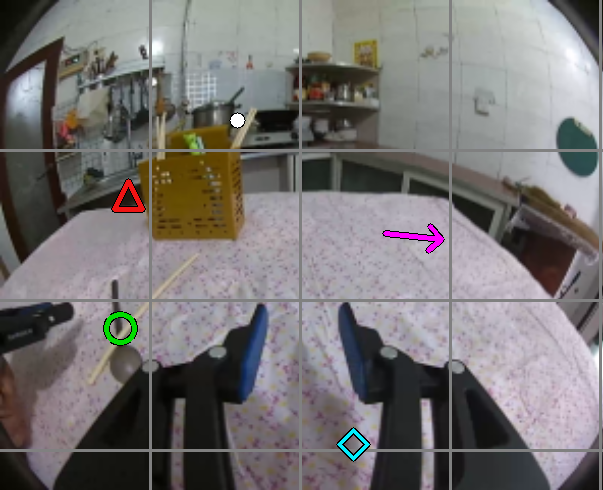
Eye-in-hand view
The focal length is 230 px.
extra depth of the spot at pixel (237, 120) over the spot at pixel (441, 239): 111.3cm
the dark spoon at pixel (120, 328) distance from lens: 17.4cm
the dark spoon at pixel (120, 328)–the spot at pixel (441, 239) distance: 46.2cm
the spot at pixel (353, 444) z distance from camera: 10.7cm
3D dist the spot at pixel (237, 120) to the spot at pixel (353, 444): 177.6cm
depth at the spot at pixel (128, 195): 81.6cm
